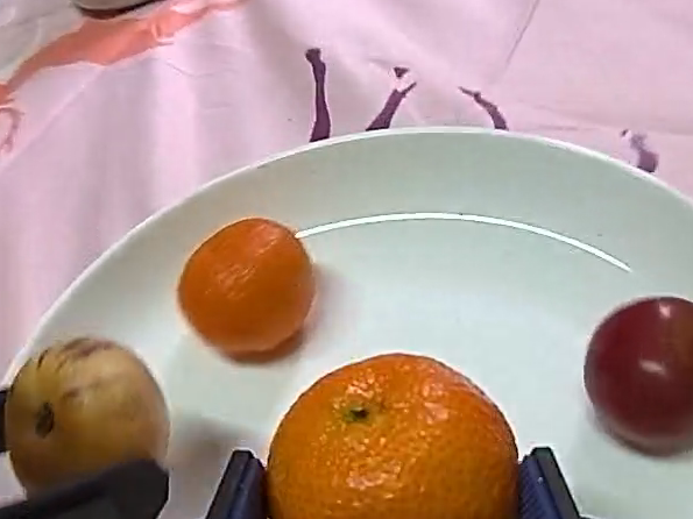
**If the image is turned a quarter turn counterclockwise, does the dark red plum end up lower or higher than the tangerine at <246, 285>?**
higher

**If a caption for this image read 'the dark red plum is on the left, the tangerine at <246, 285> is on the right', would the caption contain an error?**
yes

